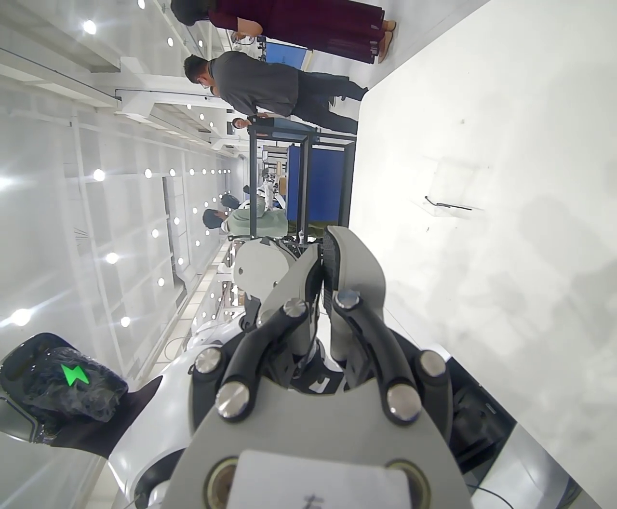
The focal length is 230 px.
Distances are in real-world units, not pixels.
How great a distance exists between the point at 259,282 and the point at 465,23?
536 mm

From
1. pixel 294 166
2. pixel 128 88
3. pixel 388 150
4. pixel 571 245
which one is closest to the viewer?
pixel 571 245

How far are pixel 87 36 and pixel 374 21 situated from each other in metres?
3.409

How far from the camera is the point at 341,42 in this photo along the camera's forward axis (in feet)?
5.550

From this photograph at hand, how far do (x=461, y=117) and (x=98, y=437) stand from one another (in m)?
0.884

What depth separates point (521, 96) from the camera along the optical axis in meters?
0.290

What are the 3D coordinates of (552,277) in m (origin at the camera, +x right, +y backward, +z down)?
(0.275, -0.262, 0.036)

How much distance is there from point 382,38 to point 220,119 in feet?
15.127

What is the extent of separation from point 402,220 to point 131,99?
4502 millimetres

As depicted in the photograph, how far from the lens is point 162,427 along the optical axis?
389 millimetres

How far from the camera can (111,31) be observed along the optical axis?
2695 mm

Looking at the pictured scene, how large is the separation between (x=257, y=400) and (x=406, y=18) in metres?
2.351

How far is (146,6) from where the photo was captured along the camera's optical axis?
3.176 metres

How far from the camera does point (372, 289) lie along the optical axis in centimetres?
10.0

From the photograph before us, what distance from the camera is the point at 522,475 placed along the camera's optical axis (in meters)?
0.495

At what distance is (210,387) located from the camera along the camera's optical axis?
0.069 meters

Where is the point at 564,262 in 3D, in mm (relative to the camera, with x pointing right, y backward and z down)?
(278, -250, 18)

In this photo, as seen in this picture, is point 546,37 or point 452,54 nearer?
point 546,37

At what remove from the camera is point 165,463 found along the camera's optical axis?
345 millimetres

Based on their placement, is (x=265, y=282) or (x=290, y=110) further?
(x=290, y=110)

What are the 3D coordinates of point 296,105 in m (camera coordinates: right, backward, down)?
(-0.154, -1.807, -1.121)

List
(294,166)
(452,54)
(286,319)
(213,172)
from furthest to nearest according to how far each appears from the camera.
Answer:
(213,172) → (294,166) → (452,54) → (286,319)

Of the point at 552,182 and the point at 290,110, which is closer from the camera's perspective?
the point at 552,182
